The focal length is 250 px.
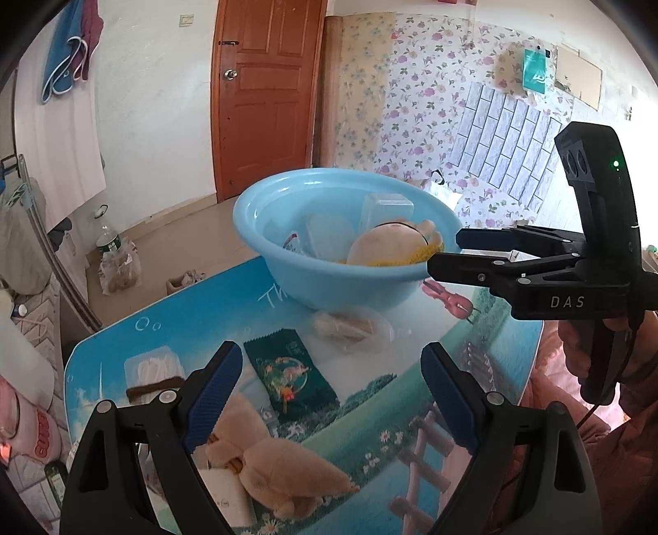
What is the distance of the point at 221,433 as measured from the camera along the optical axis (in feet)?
0.41

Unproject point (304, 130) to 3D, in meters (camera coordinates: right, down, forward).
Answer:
(-0.214, -1.170, 1.795)

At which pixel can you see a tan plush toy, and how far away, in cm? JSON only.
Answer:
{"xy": [272, 465], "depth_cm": 11.1}

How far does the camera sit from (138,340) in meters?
0.21

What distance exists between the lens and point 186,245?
3.949ft

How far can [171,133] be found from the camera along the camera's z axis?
1067mm

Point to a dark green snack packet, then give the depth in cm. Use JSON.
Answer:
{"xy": [290, 381], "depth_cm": 19.4}

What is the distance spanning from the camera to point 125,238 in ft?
3.47

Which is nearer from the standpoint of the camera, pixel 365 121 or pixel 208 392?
pixel 208 392

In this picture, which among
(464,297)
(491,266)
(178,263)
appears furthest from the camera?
(178,263)

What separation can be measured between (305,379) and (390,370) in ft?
0.26

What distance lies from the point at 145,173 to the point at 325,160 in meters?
1.39

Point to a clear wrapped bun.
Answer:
(350, 327)

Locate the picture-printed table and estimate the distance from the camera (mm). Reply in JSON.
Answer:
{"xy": [473, 350], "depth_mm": 237}

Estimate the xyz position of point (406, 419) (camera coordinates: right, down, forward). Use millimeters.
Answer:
(63, 120, 180)

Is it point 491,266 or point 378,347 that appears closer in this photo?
point 491,266

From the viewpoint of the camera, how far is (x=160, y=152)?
3.545 feet

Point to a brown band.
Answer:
(156, 389)

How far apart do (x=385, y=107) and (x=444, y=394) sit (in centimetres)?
186.2

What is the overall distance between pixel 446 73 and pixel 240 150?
56.72 inches

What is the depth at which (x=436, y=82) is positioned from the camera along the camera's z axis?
1.12 meters

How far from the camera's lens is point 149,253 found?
1123 millimetres
